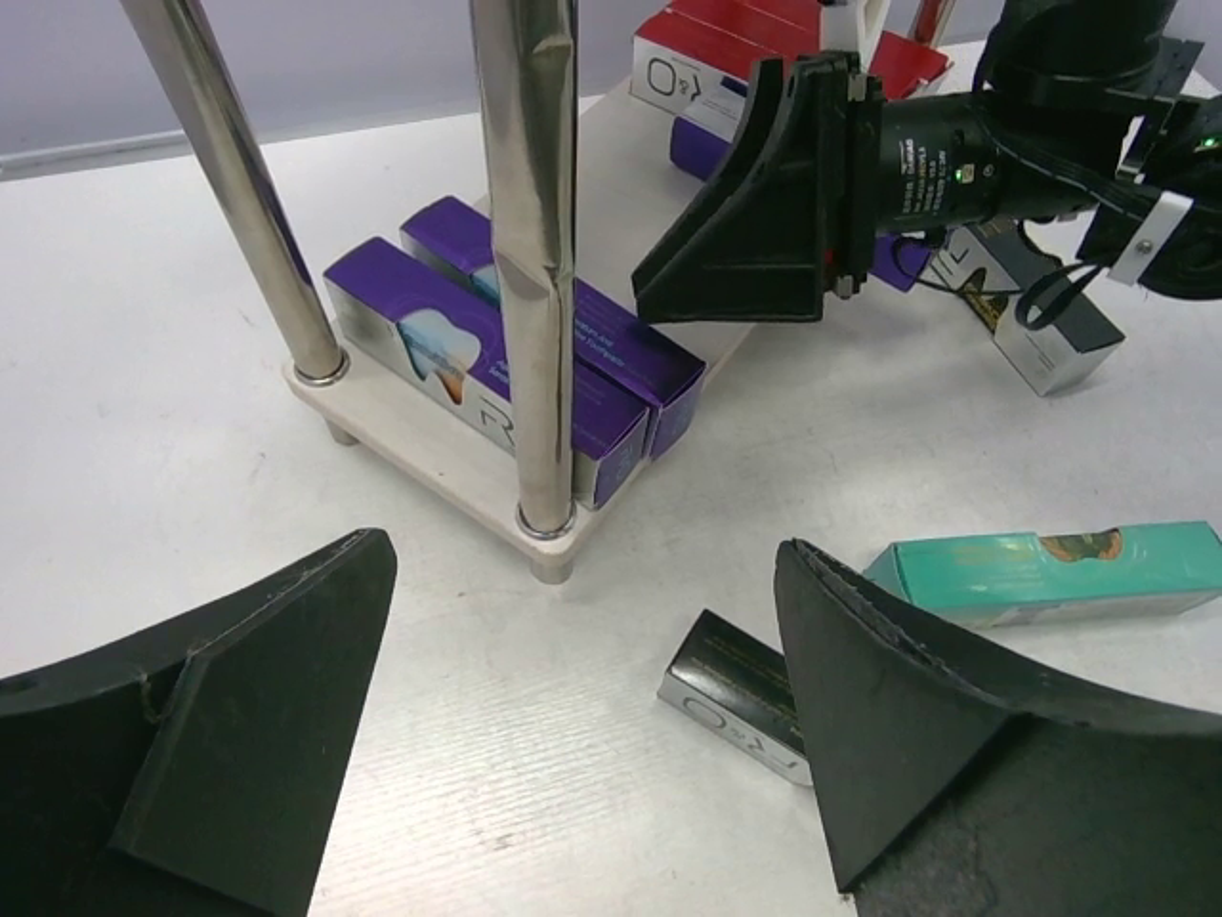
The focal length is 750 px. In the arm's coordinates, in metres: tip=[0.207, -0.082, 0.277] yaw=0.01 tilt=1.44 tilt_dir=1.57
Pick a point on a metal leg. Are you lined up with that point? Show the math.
Metal leg: pixel (176, 37)
Where the gripper would land if lowered straight down: (573, 778)
Error right in the picture ≈ -0.139 m
Error up in the picture ≈ 0.183 m
Picture right, in the arm's axes = (cos(yaw), sin(yaw)) = (cos(0.01), sin(0.01)) = (1.000, 0.010)
Picture up, in the arm's axes = (-sin(yaw), cos(yaw)) = (-0.010, 1.000)
Move = error right × picture right + error up × picture up = -0.139 × (1.000, 0.010) + 0.183 × (-0.010, 1.000) = (-0.141, 0.182) m
Goal = tip + move = (0.207, -0.082) + (-0.141, 0.182) = (0.066, 0.100) m
Distance to move = √((-0.141)² + 0.182²) = 0.230 m
Lined up (within 0.02 m)? 0.230 ≥ 0.02, so no
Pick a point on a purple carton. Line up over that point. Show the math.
Purple carton: pixel (417, 323)
Where the gripper would land if lowered straight down: (573, 778)
Error right in the picture ≈ -0.085 m
Error up in the picture ≈ 0.193 m
Picture right, in the arm's axes = (cos(yaw), sin(yaw)) = (cos(0.01), sin(0.01)) = (1.000, 0.010)
Picture up, in the arm's axes = (-sin(yaw), cos(yaw)) = (-0.010, 1.000)
Move = error right × picture right + error up × picture up = -0.085 × (1.000, 0.010) + 0.193 × (-0.010, 1.000) = (-0.087, 0.192) m
Goal = tip + move = (0.207, -0.082) + (-0.087, 0.192) = (0.120, 0.110) m
Distance to move = √((-0.087)² + 0.192²) = 0.211 m
Lined up already (within 0.02 m)? 0.211 ≥ 0.02, so no
